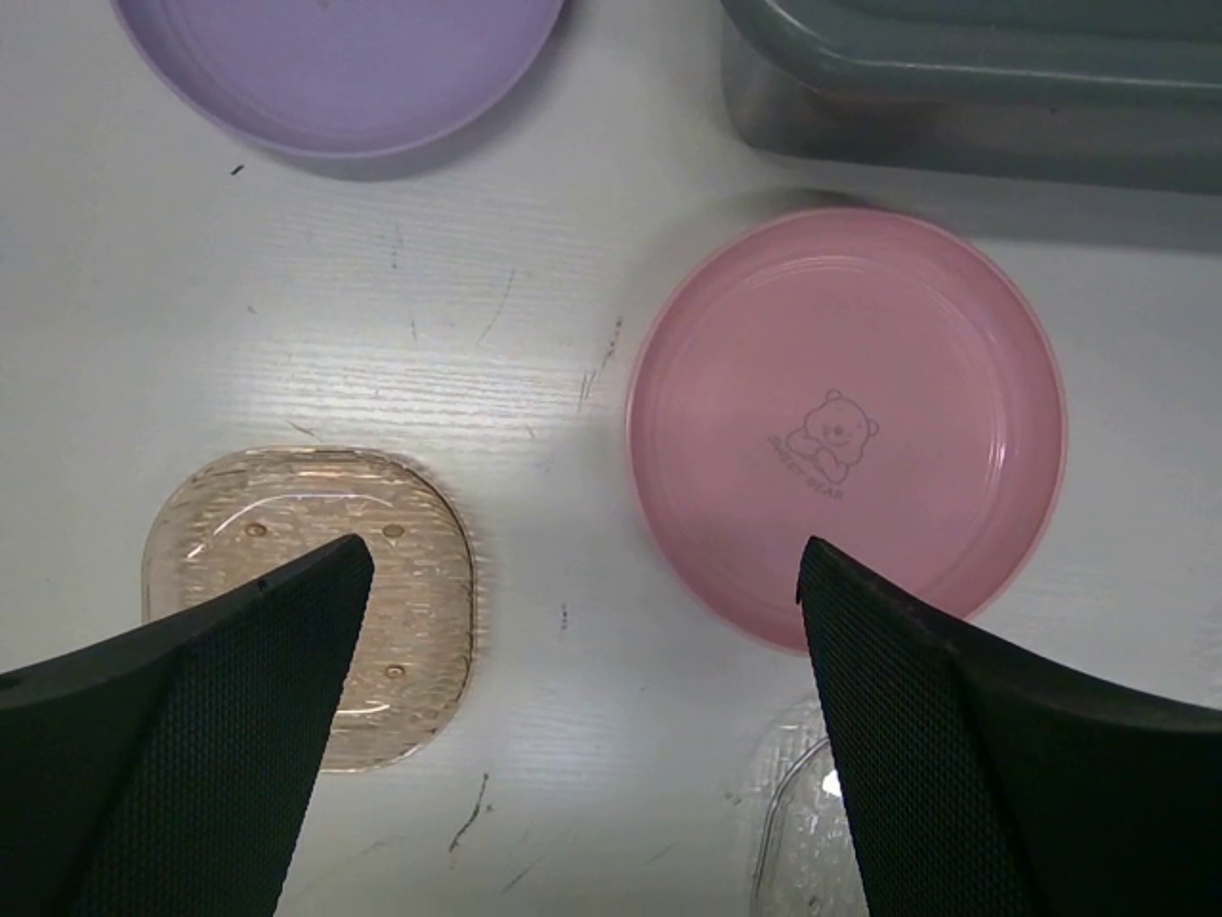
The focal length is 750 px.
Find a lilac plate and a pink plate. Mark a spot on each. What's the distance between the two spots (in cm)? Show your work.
Lilac plate: at (342, 67), depth ≈ 33.4 cm
Pink plate: at (844, 419), depth ≈ 35.0 cm
Offset across the image ≈ 27.8 cm
Depth offset = 35.0 − 33.4 = 1.6 cm
Straight-line distance = √(offset across the image² + depth offset²) = √(27.8² + 1.6²) = 27.8 cm
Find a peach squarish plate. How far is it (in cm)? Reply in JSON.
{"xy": [405, 597], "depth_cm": 34.1}
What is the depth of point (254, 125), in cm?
32.0
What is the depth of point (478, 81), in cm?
33.1
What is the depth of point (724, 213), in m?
0.346
